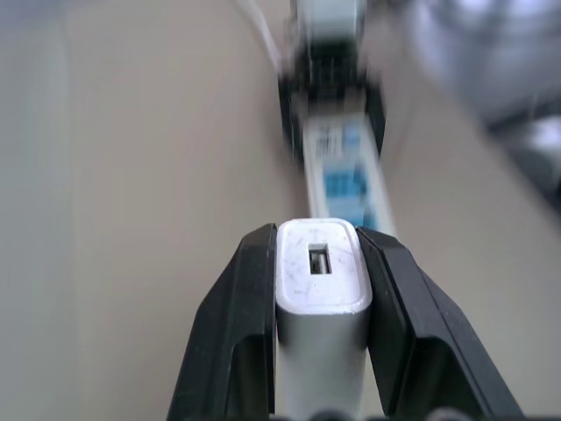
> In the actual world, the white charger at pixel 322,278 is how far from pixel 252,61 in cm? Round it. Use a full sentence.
Measured point to point, the white charger at pixel 322,278 and pixel 252,61 are 34 centimetres apart.
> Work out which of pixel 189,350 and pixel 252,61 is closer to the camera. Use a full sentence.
Of pixel 189,350 and pixel 252,61, the one in front from the camera's view is pixel 189,350.
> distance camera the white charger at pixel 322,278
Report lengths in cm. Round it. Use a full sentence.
The camera is separated from the white charger at pixel 322,278 by 8 centimetres.
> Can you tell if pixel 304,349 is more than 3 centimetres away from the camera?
yep
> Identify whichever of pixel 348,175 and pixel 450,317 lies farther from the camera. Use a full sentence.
Checking pixel 348,175 against pixel 450,317, the farther from the camera turns out to be pixel 348,175.
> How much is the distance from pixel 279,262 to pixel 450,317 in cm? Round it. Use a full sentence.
The vector from pixel 279,262 to pixel 450,317 has a length of 4 centimetres.
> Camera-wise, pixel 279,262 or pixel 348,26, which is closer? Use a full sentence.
Of pixel 279,262 and pixel 348,26, the shallower in depth is pixel 279,262.
